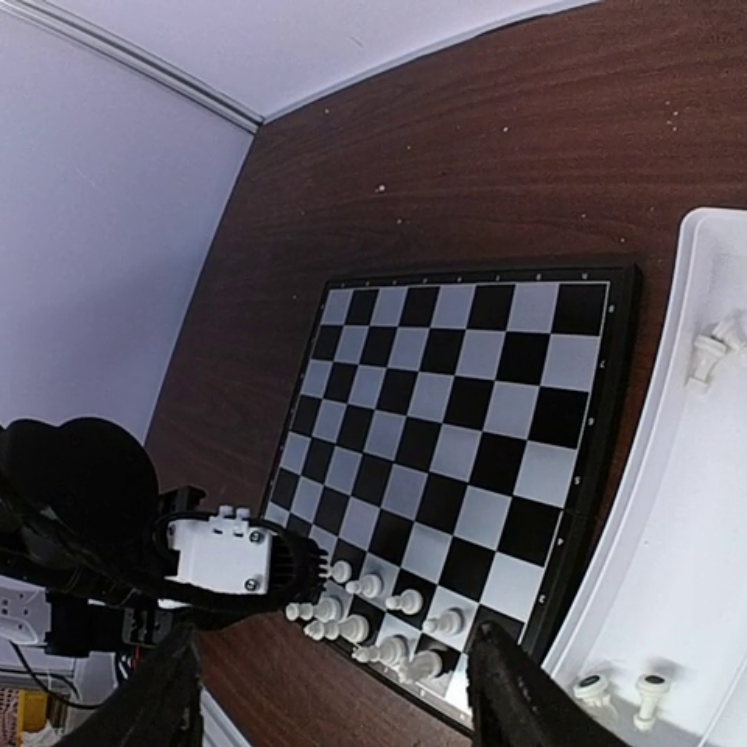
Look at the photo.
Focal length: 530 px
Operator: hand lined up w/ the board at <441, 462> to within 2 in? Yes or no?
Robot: No
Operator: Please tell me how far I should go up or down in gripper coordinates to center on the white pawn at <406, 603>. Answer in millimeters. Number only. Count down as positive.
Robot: 163
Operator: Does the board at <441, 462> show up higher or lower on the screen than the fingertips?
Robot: Higher
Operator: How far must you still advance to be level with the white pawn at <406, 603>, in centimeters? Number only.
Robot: 15.4
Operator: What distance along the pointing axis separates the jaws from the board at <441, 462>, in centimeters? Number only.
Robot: 20.9
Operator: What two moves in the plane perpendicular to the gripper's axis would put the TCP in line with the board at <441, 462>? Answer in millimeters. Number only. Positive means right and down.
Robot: [69, 95]
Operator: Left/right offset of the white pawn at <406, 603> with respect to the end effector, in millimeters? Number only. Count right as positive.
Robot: 46
